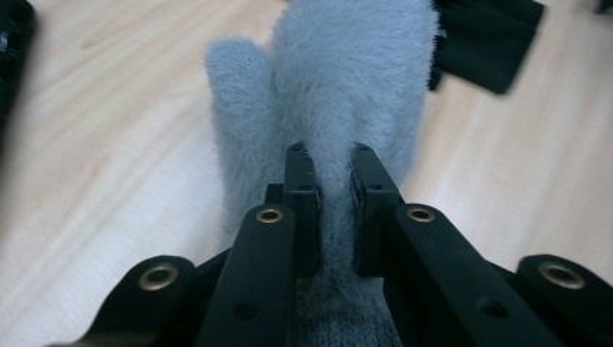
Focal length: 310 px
depth reading for the surface at 464,130: 18 cm.
Euclidean distance the surface at 564,39 to the surface at 499,143: 12 cm.
camera distance the surface at 564,39 minus the surface at 448,132: 4 cm.
the surface at 499,143 z-depth: 18 cm.
